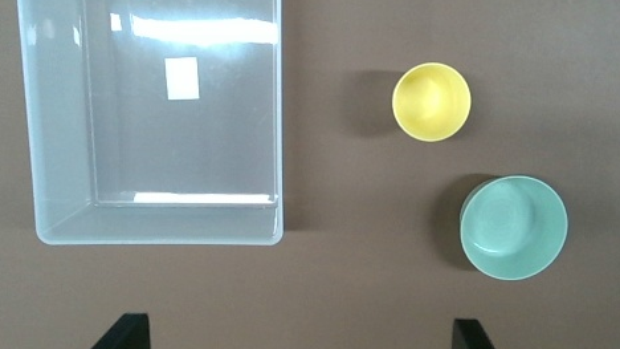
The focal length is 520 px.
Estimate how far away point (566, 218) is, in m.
0.569
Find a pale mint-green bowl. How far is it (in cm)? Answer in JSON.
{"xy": [513, 219], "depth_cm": 60.7}
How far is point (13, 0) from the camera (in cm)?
55.6
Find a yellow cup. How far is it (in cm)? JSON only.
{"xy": [431, 97], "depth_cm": 57.7}
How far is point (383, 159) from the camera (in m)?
0.594
